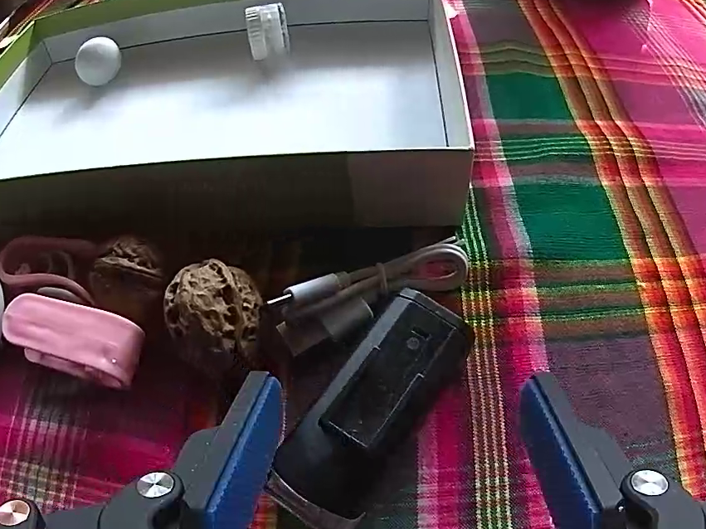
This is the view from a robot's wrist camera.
Query: Test: the black rectangular battery-like block @ x=328, y=468 width greater than 1.7in? Write 1 for yes and 0 for no.
Result: 0
Query: i need the depth for the black rectangular battery-like block @ x=328, y=468
Answer in inches. Just the number.
Result: 4.3
Query: How far does the pink clip lie from the point of view of this shot in inches? Just the number.
Result: 4.9
Query: Work out how far the black rectangular battery-like block @ x=328, y=468 is from the pink clip @ x=79, y=341. Answer in inches. Just the number.
Result: 3.1
